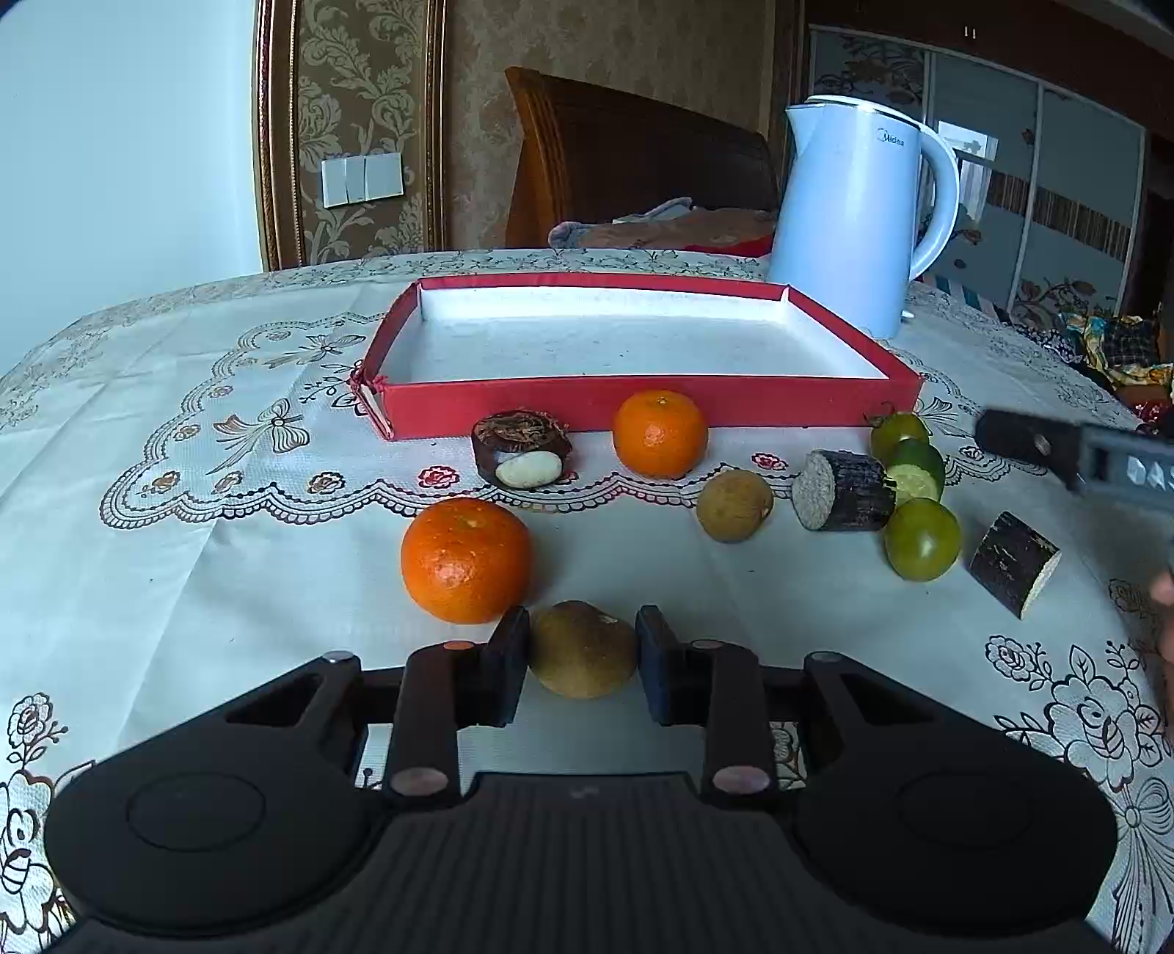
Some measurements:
<question>With the gripper opened to 4 in, will the large orange at <465, 559> fit between the fingers?</question>
<answer>Yes</answer>
<question>Which sits further from the lens, the wooden chair at <630, 158> or the empty red tray at <599, 339>?</question>
<answer>The wooden chair</answer>
<question>Which of these is closer to the viewer: the dark nut-like fruit at <523, 458> or the large orange at <465, 559>?</question>
<answer>The large orange</answer>
<question>Out of the brown round fruit at <582, 649> and the white kettle at <858, 219>, which is closer in?</question>
<answer>The brown round fruit</answer>
